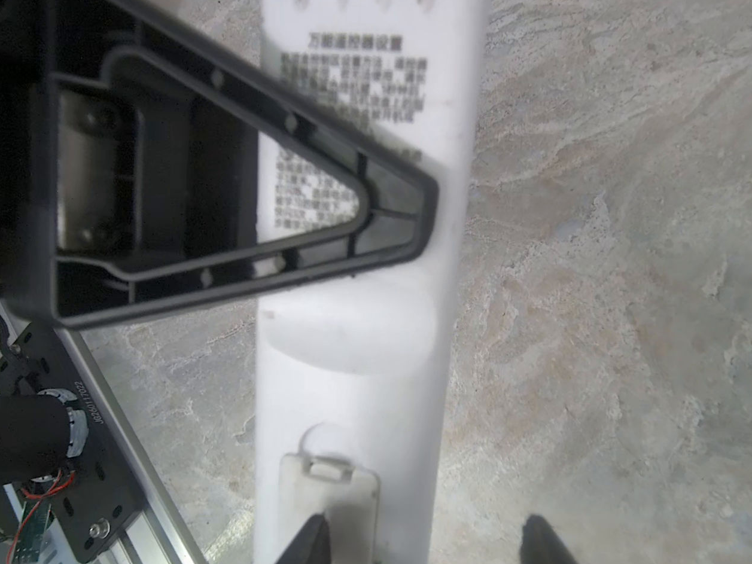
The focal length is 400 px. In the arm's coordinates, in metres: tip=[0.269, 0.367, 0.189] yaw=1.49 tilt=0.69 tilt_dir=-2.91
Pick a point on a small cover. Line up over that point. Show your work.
Small cover: at (345, 495)
Going straight down, the gripper lands at: (424, 534)
Error right in the image ~ -0.017 m
Error up in the image ~ 0.009 m
Image right, in the arm's axes = (cos(yaw), sin(yaw)) = (cos(1.49), sin(1.49)) = (0.081, 0.997)
Image up, in the arm's axes = (-sin(yaw), cos(yaw)) = (-0.997, 0.081)
Move = error right * image right + error up * image up = -0.017 * (0.081, 0.997) + 0.009 * (-0.997, 0.081) = (-0.010, -0.016) m
Target = tip + move = (0.269, 0.367) + (-0.010, -0.016) = (0.259, 0.351) m
Length of the move = sqrt((-0.010)**2 + (-0.016)**2) = 0.019 m
Lined up before moving (within 0.02 m)? 0.019 < 0.02, so yes
